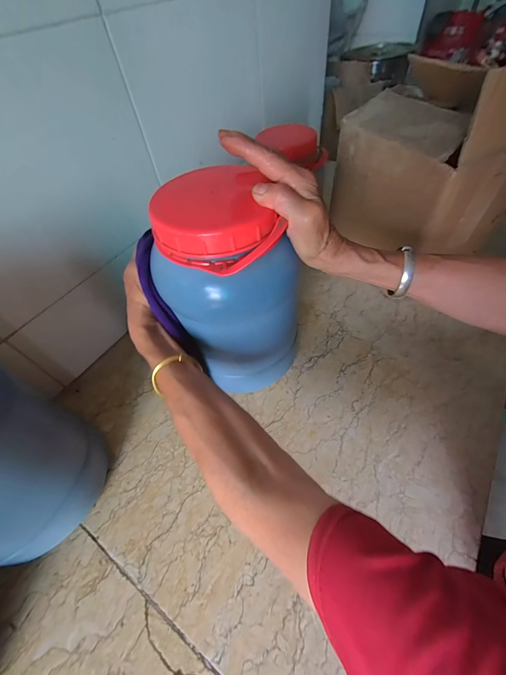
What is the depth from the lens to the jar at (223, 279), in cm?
36.1
